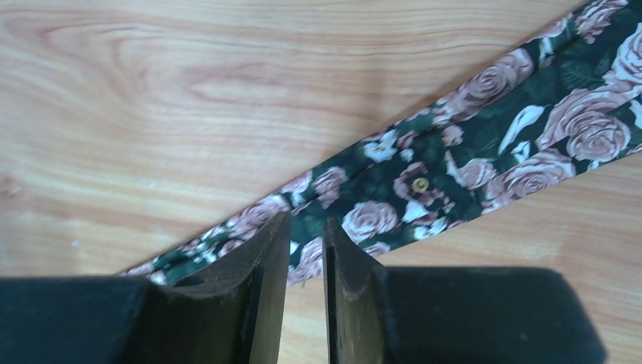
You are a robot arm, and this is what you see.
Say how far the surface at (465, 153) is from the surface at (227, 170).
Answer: 12.5 centimeters
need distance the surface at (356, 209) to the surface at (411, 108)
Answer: 5.7 centimeters
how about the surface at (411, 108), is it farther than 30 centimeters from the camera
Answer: nope
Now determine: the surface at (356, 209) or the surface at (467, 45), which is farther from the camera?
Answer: the surface at (356, 209)
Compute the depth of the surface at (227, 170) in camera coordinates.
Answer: 18.5 centimeters
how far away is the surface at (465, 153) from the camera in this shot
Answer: 14.8 centimeters
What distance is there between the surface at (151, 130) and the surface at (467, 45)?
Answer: 16.8 centimeters
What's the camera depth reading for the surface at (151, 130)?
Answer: 18.3 centimeters
